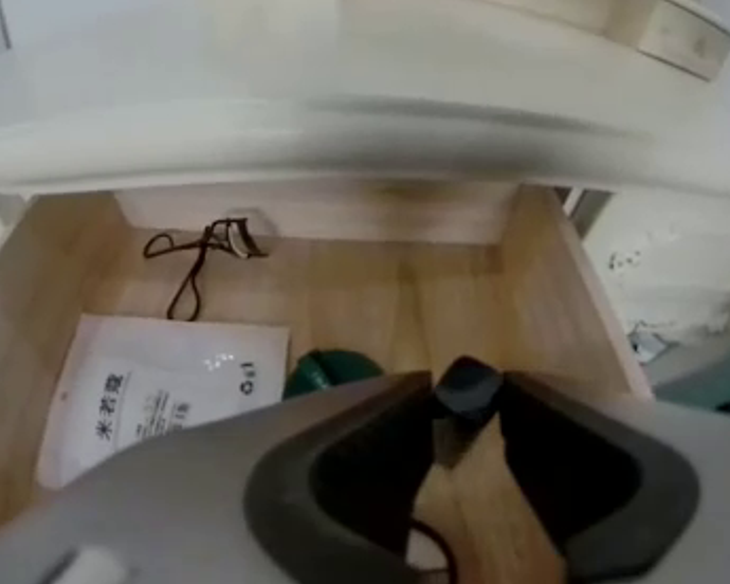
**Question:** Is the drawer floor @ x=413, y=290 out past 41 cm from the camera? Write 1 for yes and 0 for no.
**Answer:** 0

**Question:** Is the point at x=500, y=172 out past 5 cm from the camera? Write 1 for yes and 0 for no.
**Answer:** 1

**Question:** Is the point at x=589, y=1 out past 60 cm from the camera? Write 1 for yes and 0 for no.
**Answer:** 0

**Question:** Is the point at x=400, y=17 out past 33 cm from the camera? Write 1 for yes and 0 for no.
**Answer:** 0

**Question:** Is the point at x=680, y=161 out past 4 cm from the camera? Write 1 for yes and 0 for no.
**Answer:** 1

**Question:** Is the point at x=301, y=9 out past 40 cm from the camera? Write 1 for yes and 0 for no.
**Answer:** 0

